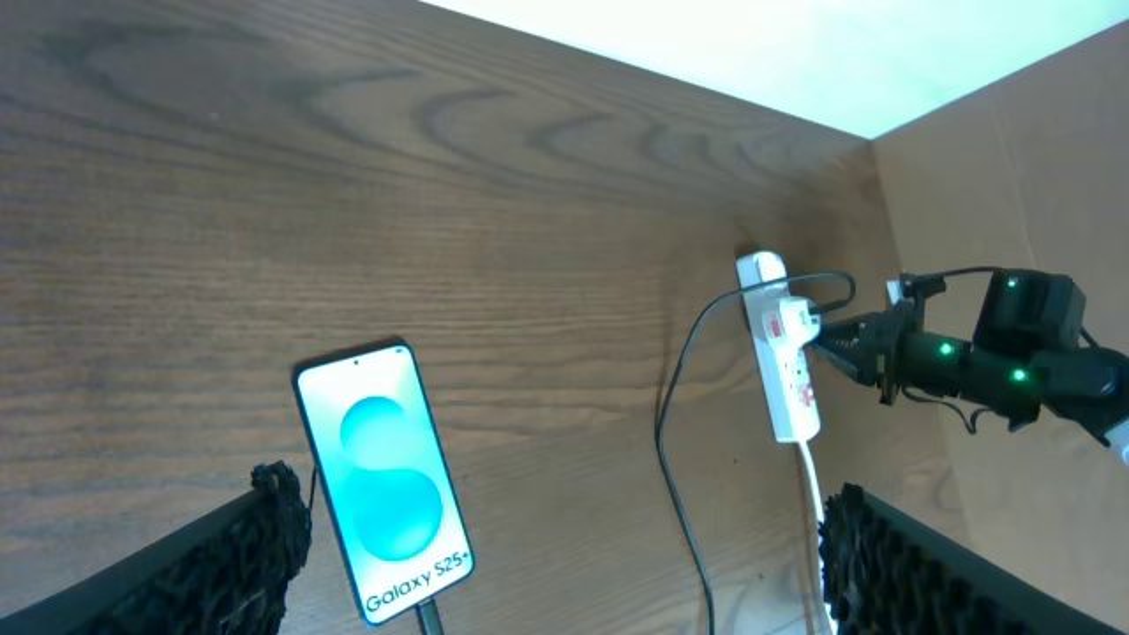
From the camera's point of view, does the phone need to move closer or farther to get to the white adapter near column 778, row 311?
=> farther
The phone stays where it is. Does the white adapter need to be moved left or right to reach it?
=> left
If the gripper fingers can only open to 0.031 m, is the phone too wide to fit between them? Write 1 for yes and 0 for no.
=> 1
